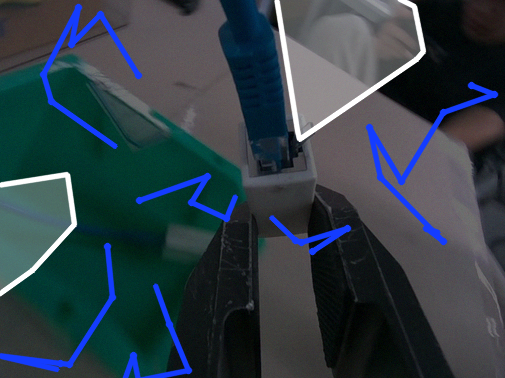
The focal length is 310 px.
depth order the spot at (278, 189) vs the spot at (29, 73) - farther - The spot at (29, 73)
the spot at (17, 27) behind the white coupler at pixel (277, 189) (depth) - 18.8 cm
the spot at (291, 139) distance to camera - 8.2 cm
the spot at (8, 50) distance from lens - 27.2 cm
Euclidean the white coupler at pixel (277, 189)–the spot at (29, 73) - 18.8 cm
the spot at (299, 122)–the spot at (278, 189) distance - 2.0 cm
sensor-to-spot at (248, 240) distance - 7.5 cm
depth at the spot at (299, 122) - 8.5 cm
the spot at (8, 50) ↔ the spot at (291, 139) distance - 31.3 cm
